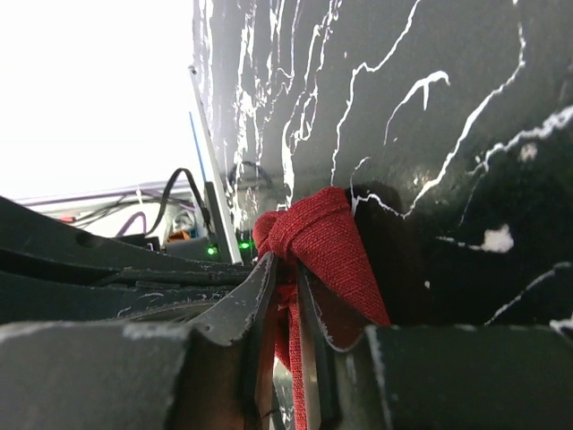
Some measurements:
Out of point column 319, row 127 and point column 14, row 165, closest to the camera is point column 319, row 127.
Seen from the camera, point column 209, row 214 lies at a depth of 17.5 inches.
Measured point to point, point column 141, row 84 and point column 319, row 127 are 20.0 inches apart.
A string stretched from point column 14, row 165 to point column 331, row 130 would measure 27.5 inches.
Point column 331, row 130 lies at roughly 5.1 inches from the camera.
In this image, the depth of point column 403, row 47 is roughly 3.4 inches.
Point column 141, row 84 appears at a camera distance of 21.6 inches.
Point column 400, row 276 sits 4.1 inches from the camera.
